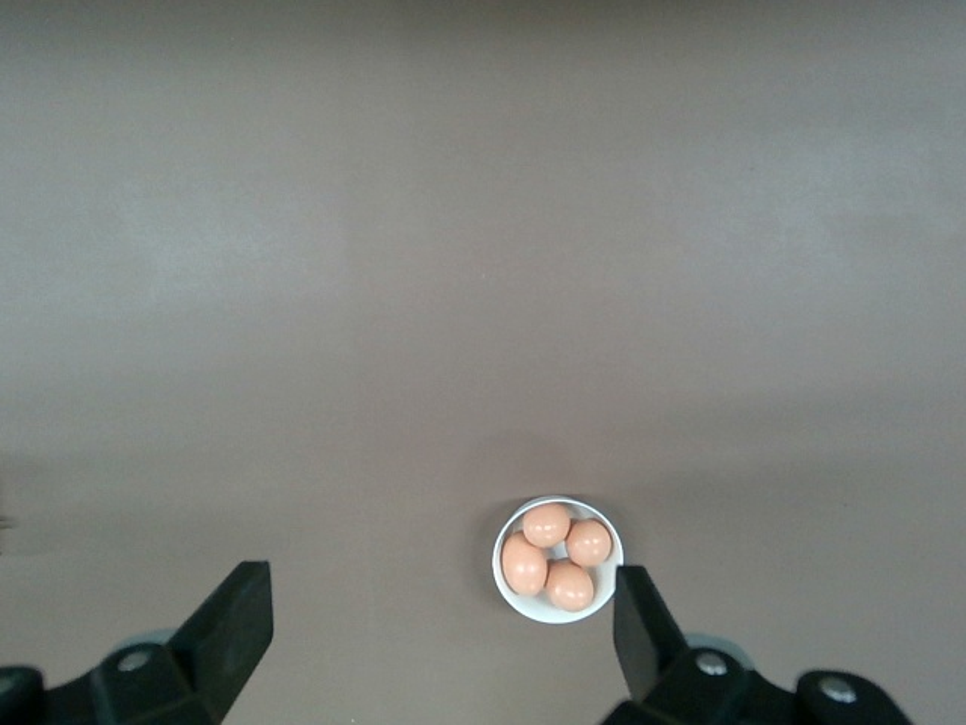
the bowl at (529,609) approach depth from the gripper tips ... 13.7 inches
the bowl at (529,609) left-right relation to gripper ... Right
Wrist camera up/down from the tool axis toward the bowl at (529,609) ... Down
